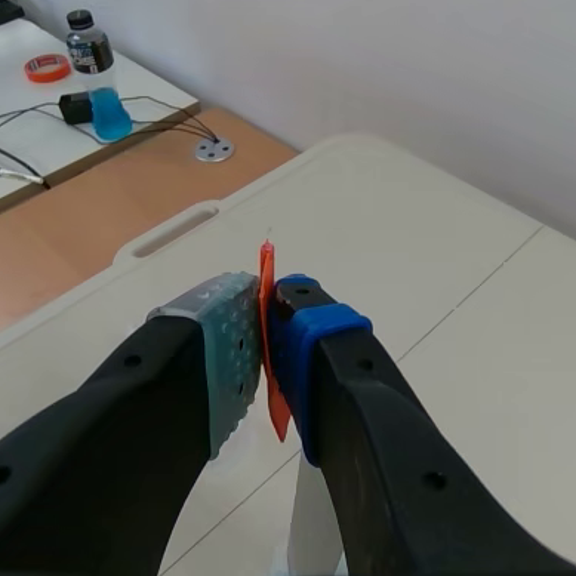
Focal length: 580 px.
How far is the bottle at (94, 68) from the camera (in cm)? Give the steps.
Real size ~ 22.4 cm
Opposite edges: (78, 11), (115, 139)
Apparent size = sqrt((115 - 78)**2 + (139 - 11)**2) = 133 px
Depth = focal length * real size / apparent size = 580 * 22.4 / 133 = 97.7 cm
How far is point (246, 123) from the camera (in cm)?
111.6
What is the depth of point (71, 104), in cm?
107.4
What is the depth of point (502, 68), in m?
0.66
